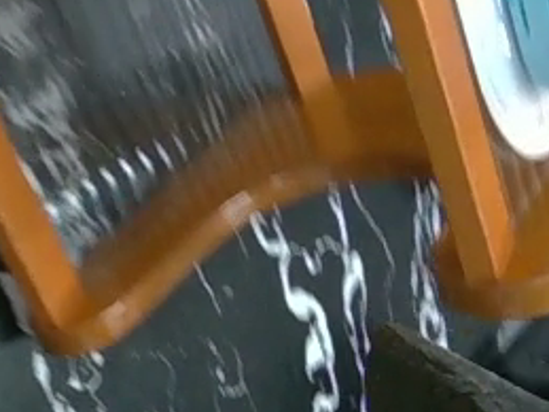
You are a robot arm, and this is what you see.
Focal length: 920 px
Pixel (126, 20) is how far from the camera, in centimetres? 35.7 cm
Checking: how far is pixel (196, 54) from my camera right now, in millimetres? 389 mm
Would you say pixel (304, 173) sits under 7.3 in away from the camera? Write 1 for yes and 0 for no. 0
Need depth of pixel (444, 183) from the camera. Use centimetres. 24.0 cm
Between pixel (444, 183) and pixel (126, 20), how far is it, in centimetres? 16.7 cm
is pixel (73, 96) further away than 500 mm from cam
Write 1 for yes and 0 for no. 0
